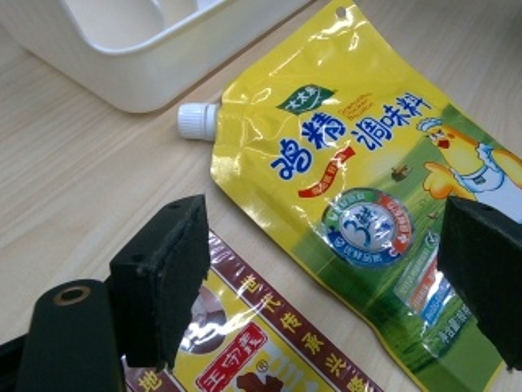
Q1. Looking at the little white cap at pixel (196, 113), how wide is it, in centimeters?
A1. 2.1 centimeters

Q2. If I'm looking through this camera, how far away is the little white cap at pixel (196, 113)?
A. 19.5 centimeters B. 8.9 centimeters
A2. A

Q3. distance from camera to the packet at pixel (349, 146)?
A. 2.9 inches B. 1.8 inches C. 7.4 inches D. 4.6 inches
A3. C

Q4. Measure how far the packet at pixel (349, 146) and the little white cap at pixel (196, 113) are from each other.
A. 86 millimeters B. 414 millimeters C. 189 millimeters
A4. A

